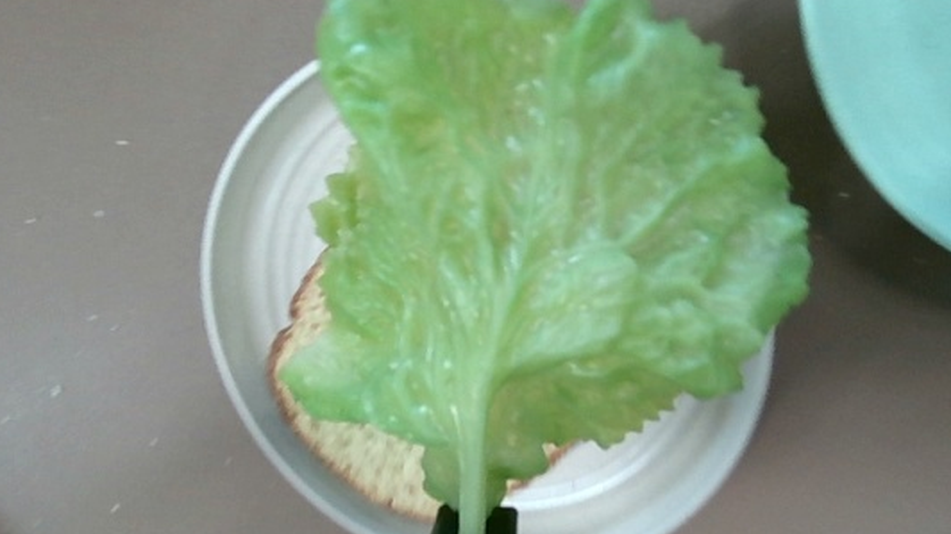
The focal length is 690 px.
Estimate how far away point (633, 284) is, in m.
0.154
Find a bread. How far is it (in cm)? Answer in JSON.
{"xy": [381, 465], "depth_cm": 24.9}
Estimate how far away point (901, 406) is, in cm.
23.5
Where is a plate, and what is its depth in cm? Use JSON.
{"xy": [603, 504], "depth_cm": 25.3}
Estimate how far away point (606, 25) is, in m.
0.146
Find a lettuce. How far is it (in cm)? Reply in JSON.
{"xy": [560, 224], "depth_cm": 15.1}
